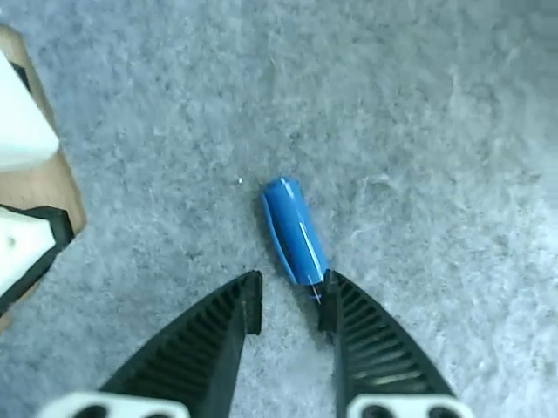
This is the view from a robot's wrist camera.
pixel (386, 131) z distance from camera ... 153 millimeters
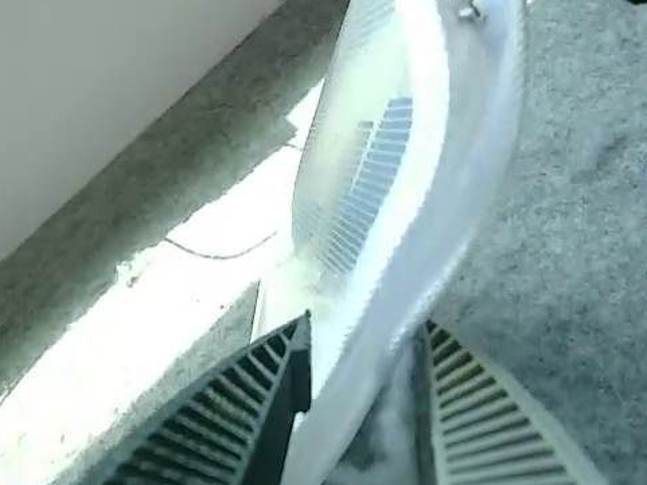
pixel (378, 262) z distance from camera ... 123 millimeters
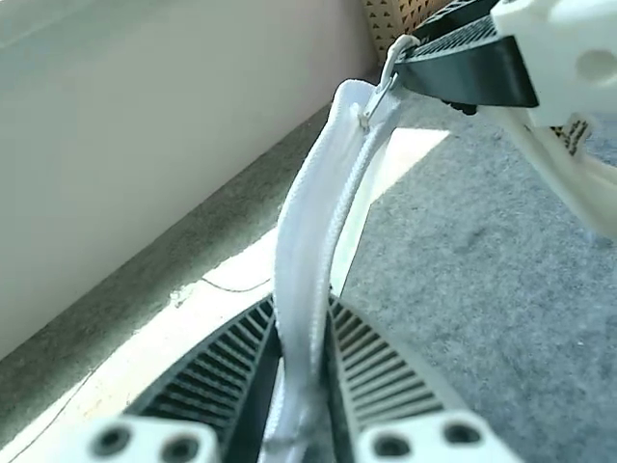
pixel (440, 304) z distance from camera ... 322 millimeters
